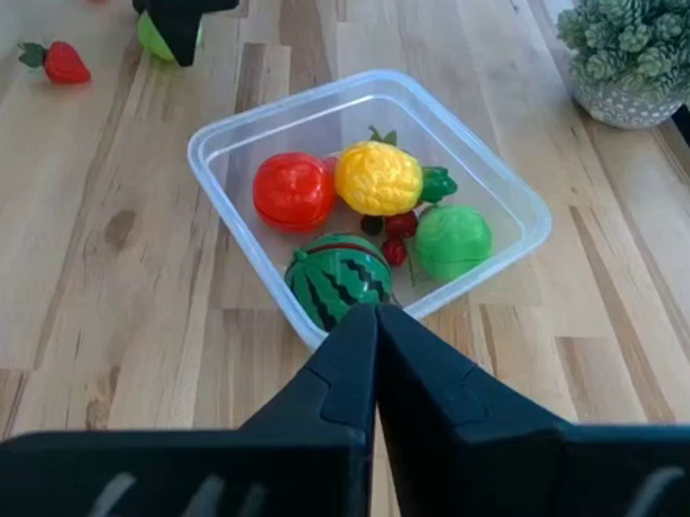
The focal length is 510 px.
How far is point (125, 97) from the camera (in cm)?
44.3
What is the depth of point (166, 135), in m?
0.421
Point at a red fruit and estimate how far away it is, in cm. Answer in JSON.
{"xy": [66, 71], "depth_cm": 43.2}
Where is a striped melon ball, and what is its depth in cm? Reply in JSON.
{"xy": [337, 277], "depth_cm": 27.6}
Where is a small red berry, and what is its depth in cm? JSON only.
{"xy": [395, 242], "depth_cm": 35.9}
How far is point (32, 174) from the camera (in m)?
0.381
